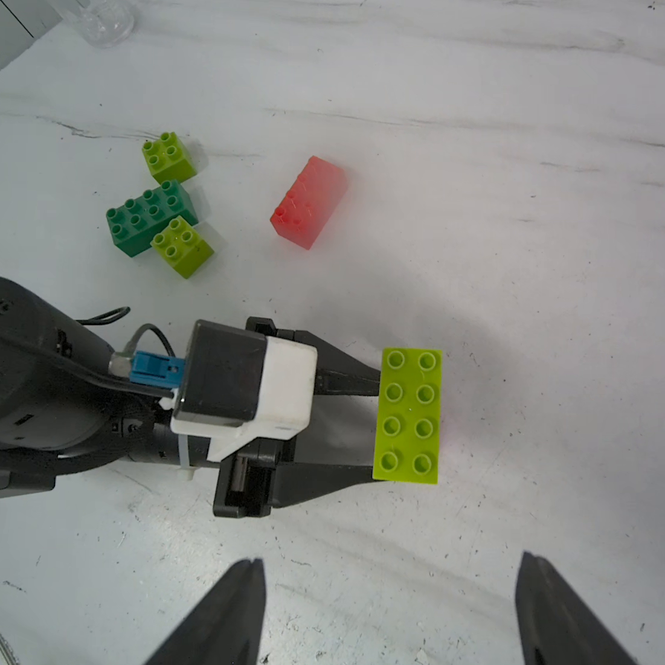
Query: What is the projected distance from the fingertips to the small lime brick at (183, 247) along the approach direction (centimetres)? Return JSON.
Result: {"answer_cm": 25.7}
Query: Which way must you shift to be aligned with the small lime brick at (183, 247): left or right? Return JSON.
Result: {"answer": "left"}
